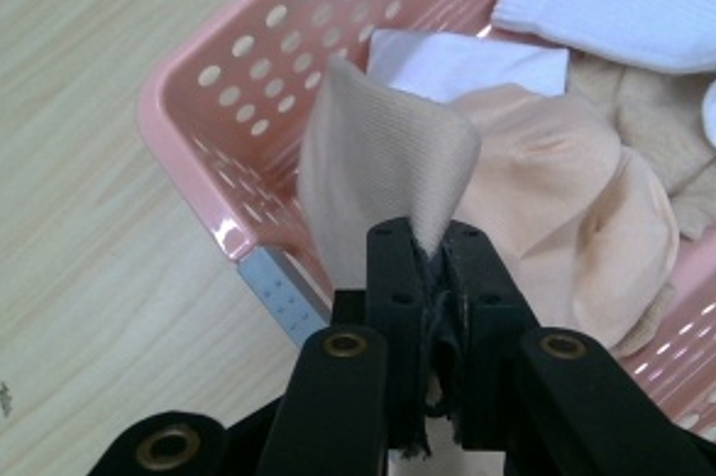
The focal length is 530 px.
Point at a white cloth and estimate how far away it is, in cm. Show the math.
Location: (438, 64)
Endpoints: (370, 59), (565, 79)
Size in pixels = √((565 − 370)² + (79 − 59)²) = 196 px
Physical size ≈ 7.9 cm
Distance from the camera = focal length × physical size / size in pixels = 530 × 7.9 / 196 = 21.4 cm
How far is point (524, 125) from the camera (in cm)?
18.4
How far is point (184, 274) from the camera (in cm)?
24.4
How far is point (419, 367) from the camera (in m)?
0.082
